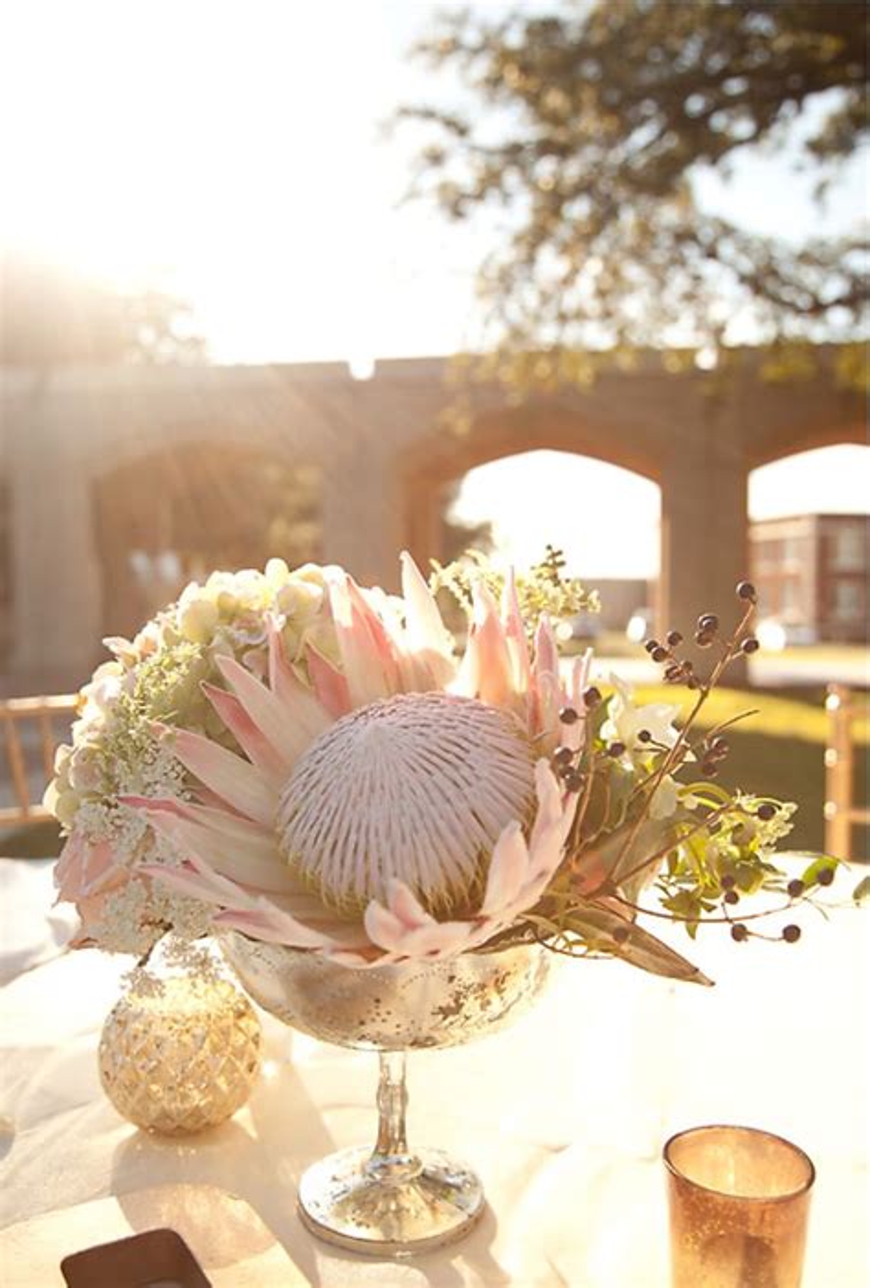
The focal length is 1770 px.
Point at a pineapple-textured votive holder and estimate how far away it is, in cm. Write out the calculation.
Position in the image: (180, 1054)
Edge pixels: (118, 1110), (243, 995)
Apparent size = √((243 − 118)² + (1110 − 995)²) = 170 px
True size ≈ 8.5 cm
Distance from the camera = focal length × true size / apparent size = 1770 × 8.5 / 170 = 88.5 cm
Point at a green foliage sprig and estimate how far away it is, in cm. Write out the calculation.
Position in the image: (527, 586)
Edge pixels: (432, 573), (597, 599)
Apparent size = √((597 − 432)² + (599 − 573)²) = 167 px
True size ≈ 7.9 cm
Distance from the camera = focal length × true size / apparent size = 1770 × 7.9 / 167 = 83.7 cm
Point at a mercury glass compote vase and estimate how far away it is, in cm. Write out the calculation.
Position in the image: (391, 1028)
Edge pixels: (388, 966), (391, 1255)
Apparent size = √((391 − 388)² + (1255 − 966)²) = 289 px
True size ≈ 12.9 cm
Distance from the camera = focal length × true size / apparent size = 1770 × 12.9 / 289 = 79.0 cm
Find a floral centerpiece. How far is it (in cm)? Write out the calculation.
Position in the image: (404, 777)
Edge pixels: (57, 755), (790, 810)
Apparent size = √((790 − 57)² + (810 − 755)²) = 735 px
True size ≈ 31.3 cm
Distance from the camera = focal length × true size / apparent size = 1770 × 31.3 / 735 = 75.4 cm
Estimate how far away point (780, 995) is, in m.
1.087
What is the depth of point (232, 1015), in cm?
90.6
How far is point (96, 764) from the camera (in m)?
0.820
